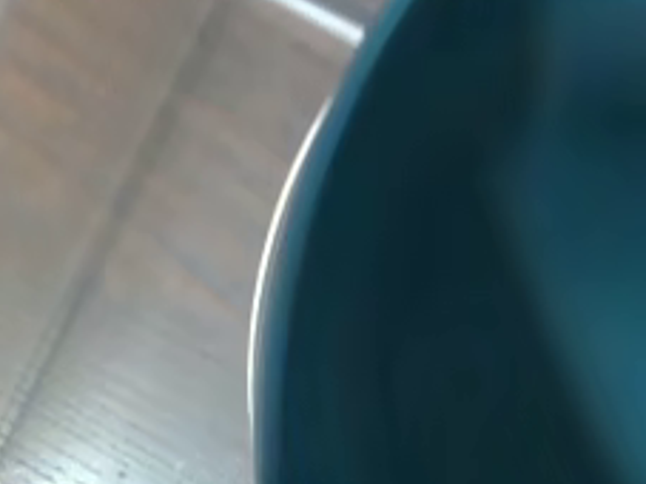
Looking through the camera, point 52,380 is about 232 mm away.
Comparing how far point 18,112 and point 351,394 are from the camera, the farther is point 18,112.
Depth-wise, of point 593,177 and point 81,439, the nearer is point 593,177.
